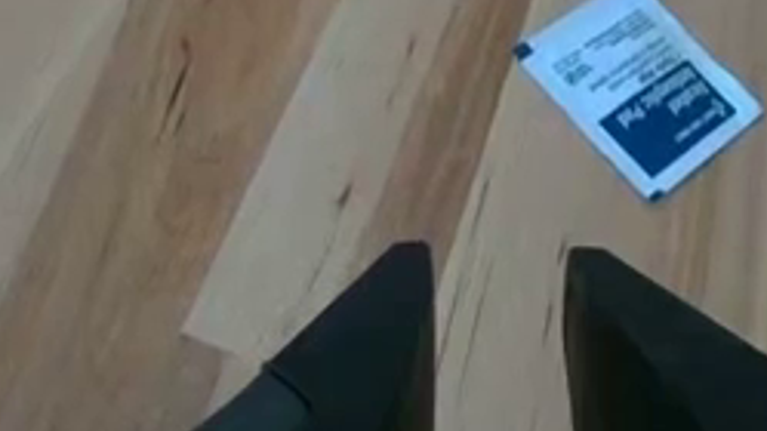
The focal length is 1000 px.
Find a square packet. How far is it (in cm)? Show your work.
Position in the image: (639, 84)
Opposite edges: (573, 10), (708, 158)
Size in pixels = sqrt((708 - 573)**2 + (158 - 10)**2) = 200 px
Real size ~ 5.0 cm
Depth = focal length * real size / size in pixels = 1000 * 5.0 / 200 = 25.0 cm
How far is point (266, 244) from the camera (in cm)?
20.0
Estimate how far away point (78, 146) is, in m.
0.20
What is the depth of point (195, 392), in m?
0.18
